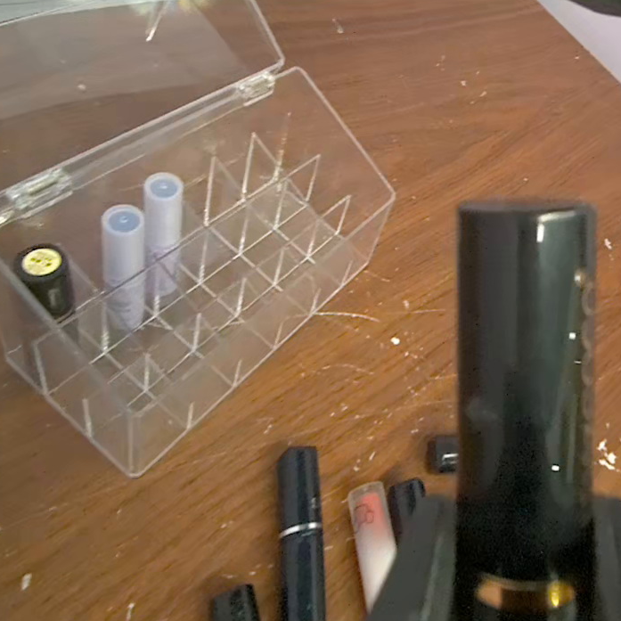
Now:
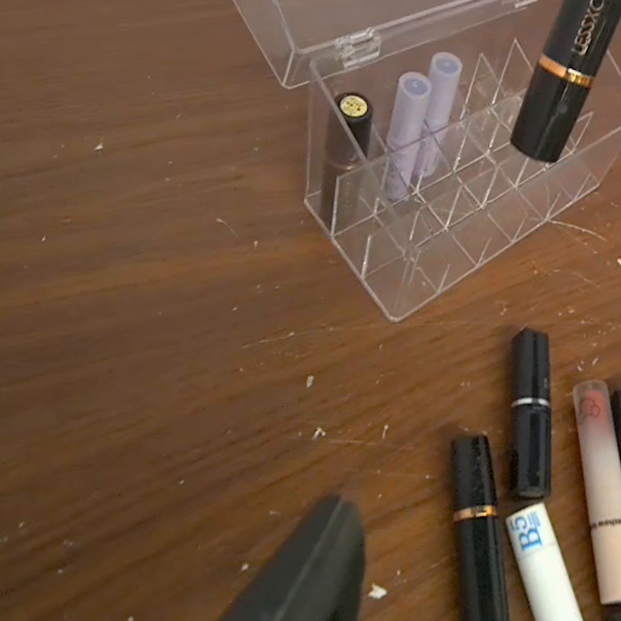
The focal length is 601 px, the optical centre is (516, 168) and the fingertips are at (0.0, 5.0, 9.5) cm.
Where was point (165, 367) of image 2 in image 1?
out of view
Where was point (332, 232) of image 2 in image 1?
[45, 390]
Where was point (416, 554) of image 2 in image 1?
out of view
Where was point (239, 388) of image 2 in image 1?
out of view
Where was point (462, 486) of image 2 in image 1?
out of view
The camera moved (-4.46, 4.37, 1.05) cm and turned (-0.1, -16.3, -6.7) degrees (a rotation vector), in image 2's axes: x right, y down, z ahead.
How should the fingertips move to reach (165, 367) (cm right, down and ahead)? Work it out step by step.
Match in image 1: out of view, so can't triangulate
Depth by eye ≈ 27.4 cm
Right of the camera ≈ -16.0 cm
Down from the camera ≈ 8.4 cm
From the fingertips = (right, down, depth) - fingertips = (-16.0, 8.4, 27.4) - (0.0, 5.0, 9.5) = (-16.0, 3.4, 17.9) cm
If I closed now, would that point be between the fingertips? no
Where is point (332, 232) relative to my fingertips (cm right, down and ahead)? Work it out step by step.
Match in image 1: (45, 390)
Lens distortion: small, but non-square pixels can throw off triangulation
Depth by eye ≈ 32.9 cm
Right of the camera ≈ -10.1 cm
Down from the camera ≈ 3.3 cm
From the fingertips = (right, down, depth) - fingertips = (-10.1, 3.3, 32.9) - (0.0, 5.0, 9.5) = (-10.1, -1.7, 23.4) cm
If I closed now, would that point be between the fingertips? no
